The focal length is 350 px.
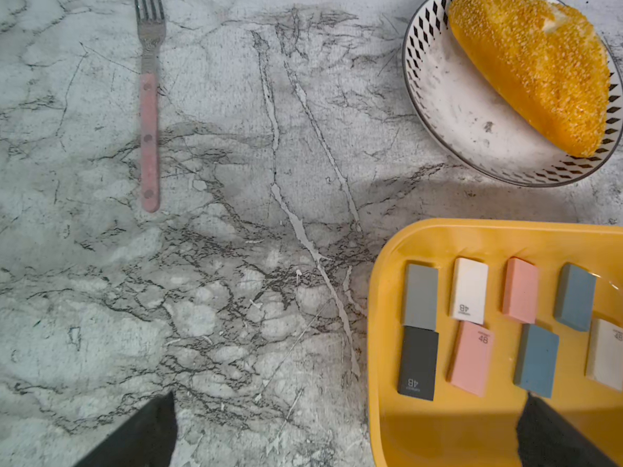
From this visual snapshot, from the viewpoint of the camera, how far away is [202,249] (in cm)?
28.0

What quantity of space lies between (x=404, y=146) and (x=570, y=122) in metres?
0.129

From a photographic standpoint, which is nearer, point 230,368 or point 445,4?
point 230,368

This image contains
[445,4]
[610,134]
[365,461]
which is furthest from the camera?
[445,4]

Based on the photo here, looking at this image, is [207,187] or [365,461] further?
[207,187]

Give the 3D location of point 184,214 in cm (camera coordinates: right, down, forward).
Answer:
(-9.9, -1.5, 28.6)

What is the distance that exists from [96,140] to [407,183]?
26.2 centimetres

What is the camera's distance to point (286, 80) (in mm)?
320

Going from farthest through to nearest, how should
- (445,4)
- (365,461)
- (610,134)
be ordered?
1. (445,4)
2. (610,134)
3. (365,461)

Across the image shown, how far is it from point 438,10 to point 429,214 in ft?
0.594

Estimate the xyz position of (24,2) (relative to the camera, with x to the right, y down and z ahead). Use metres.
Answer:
(-0.259, -0.198, 0.332)

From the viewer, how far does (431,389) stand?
24.5 centimetres

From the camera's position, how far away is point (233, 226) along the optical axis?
11.21 inches

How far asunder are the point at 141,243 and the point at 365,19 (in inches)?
11.16

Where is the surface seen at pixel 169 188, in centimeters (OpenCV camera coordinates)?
(-11.3, -3.4, 29.2)

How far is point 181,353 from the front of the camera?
261 millimetres

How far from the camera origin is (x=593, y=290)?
264 mm

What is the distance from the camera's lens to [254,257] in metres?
0.279

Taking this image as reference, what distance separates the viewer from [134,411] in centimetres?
9.4

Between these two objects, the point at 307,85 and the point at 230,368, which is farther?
the point at 307,85

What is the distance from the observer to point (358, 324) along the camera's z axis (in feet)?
0.876

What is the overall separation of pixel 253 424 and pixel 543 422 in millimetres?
211

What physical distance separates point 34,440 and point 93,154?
190 mm
